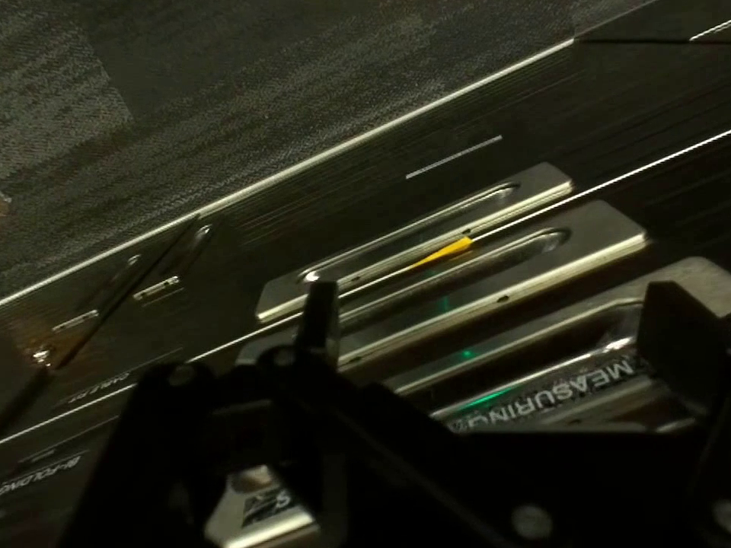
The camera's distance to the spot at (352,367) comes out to 21.4cm.
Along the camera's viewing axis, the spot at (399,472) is 7.9cm out.
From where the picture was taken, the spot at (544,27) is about 88.0cm away.
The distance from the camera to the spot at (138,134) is 95.0cm.
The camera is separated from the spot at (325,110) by 93.2cm.
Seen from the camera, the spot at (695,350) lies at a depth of 13.0cm.
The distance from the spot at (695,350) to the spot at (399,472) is 9.0cm.
